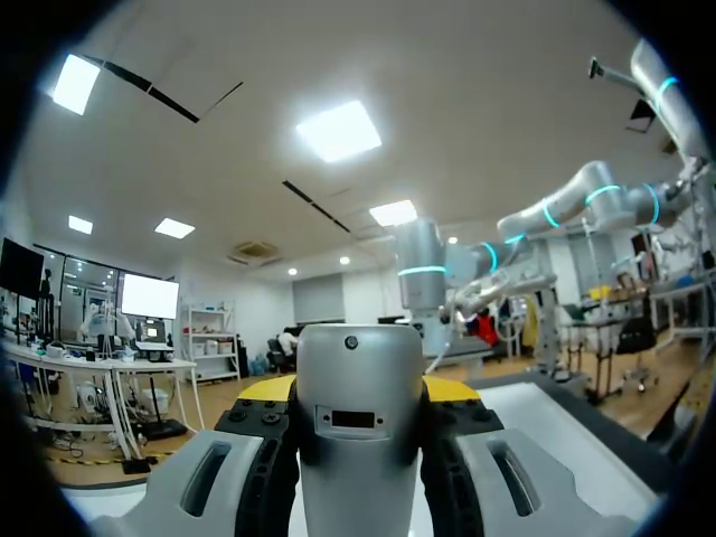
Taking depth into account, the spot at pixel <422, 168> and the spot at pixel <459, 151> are 0.48 metres apart.
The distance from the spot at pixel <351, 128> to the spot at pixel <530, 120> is 1.80 metres.
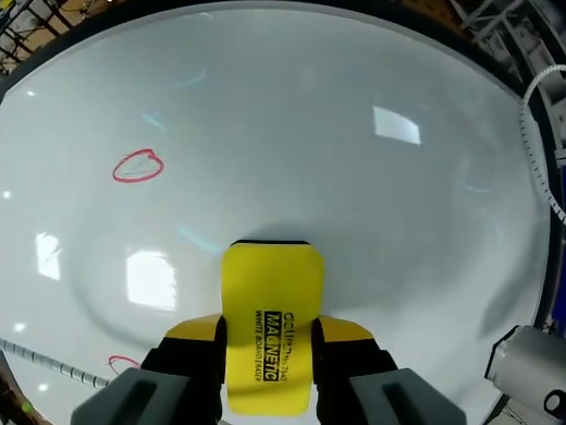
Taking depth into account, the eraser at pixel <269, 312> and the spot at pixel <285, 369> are 0.03 metres apart.
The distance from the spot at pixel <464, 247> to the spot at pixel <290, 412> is 0.17 metres.
